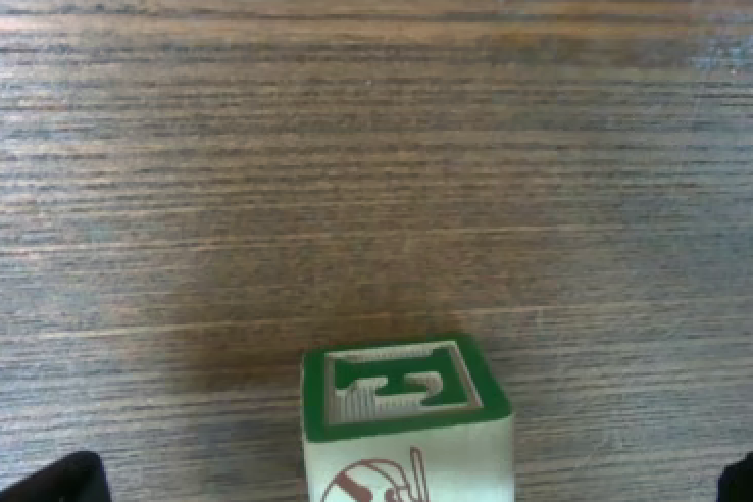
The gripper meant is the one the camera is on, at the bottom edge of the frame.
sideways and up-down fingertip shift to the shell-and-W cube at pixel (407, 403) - left: 0 cm and up: 1 cm
